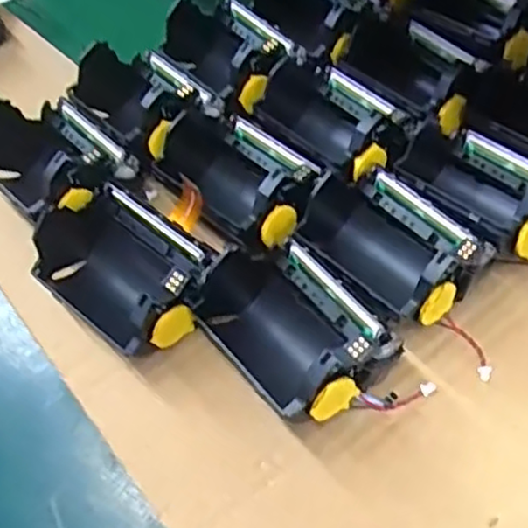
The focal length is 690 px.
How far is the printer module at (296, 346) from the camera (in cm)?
26.8
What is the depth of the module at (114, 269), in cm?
28.8
